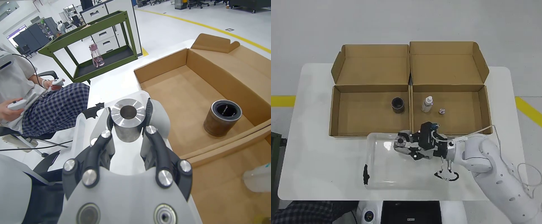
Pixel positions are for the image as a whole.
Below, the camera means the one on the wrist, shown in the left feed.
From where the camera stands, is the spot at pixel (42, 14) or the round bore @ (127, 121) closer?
Weighing the spot at pixel (42, 14) against the round bore @ (127, 121) for camera distance, the nearer is the round bore @ (127, 121).
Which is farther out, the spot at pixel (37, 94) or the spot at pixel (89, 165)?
When the spot at pixel (37, 94) and the spot at pixel (89, 165) are compared by camera distance, the farther is the spot at pixel (37, 94).
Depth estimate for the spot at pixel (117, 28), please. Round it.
The spot at pixel (117, 28) appears at a camera distance of 162 cm.
